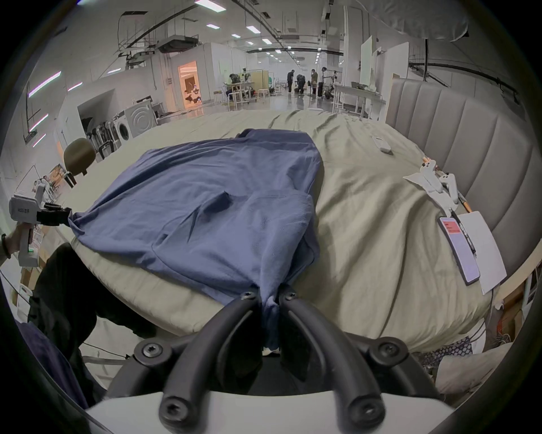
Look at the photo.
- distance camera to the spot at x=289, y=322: 0.072 m
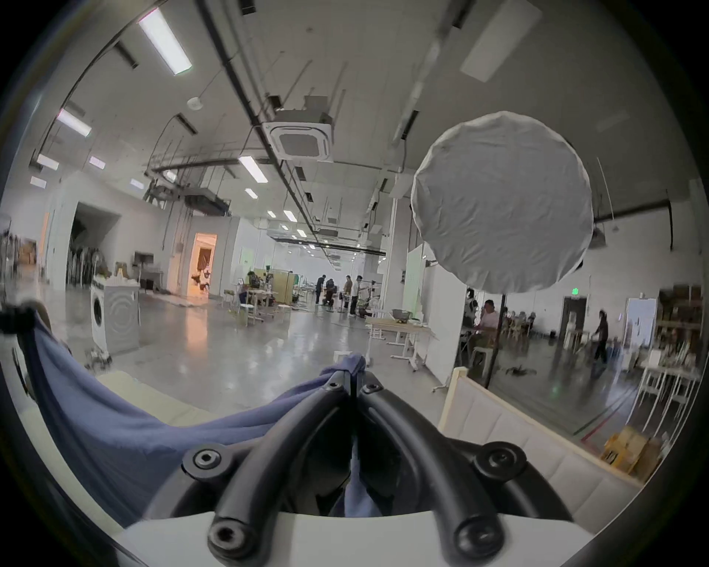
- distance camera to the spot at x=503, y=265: 0.797 m
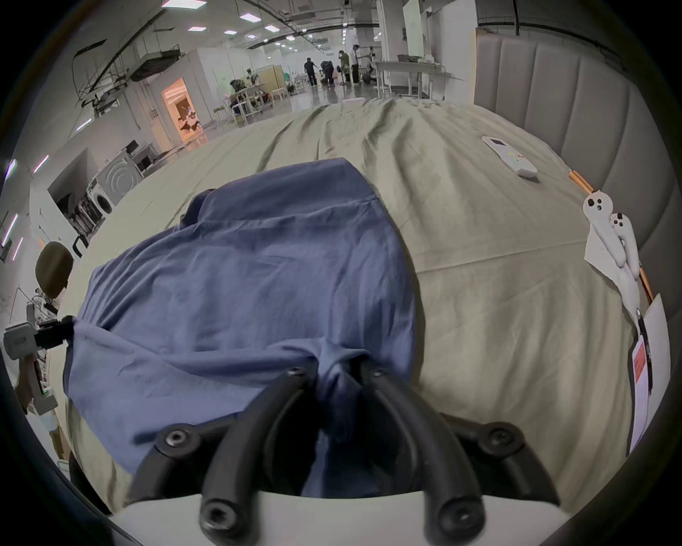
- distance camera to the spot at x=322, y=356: 0.097 m
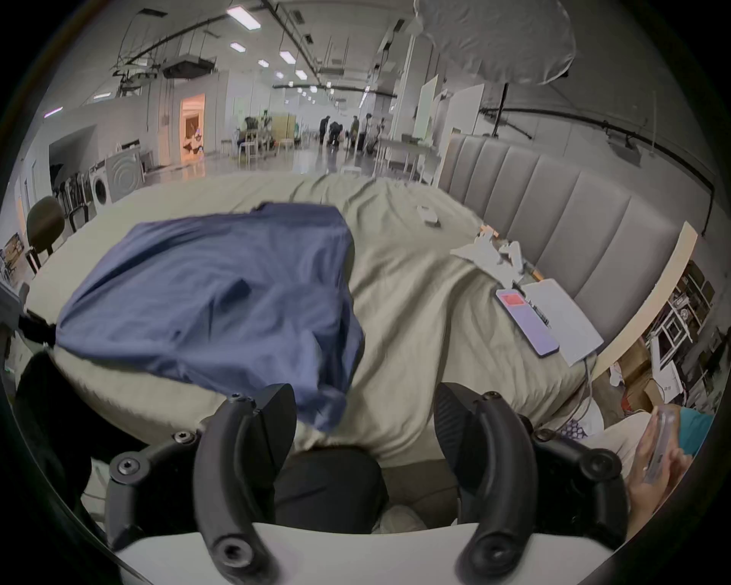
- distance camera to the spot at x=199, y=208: 0.505 m
